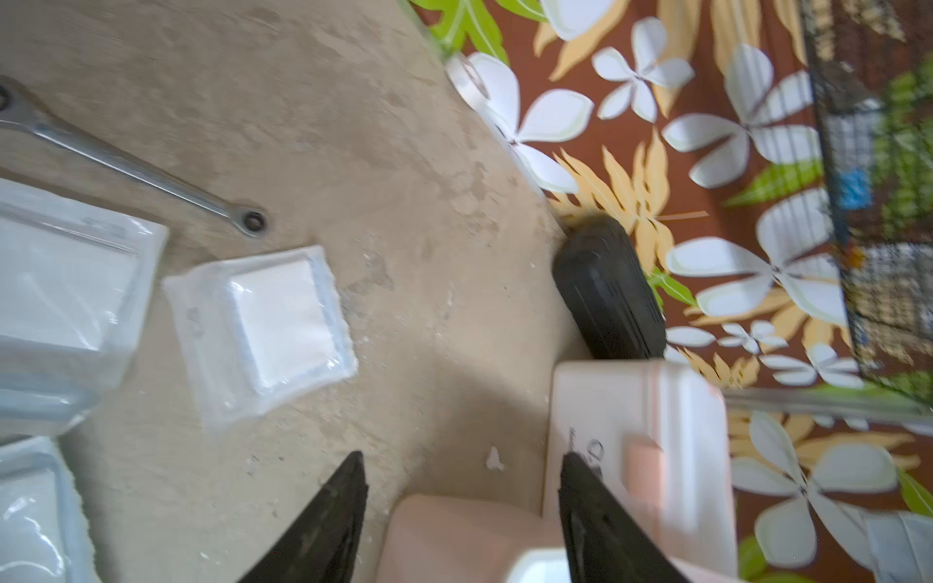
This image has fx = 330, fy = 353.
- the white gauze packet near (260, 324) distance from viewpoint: 22 centimetres
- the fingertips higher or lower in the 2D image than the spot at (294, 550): Higher
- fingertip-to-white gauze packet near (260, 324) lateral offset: Left 14 centimetres
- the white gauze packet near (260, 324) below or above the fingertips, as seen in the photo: Above
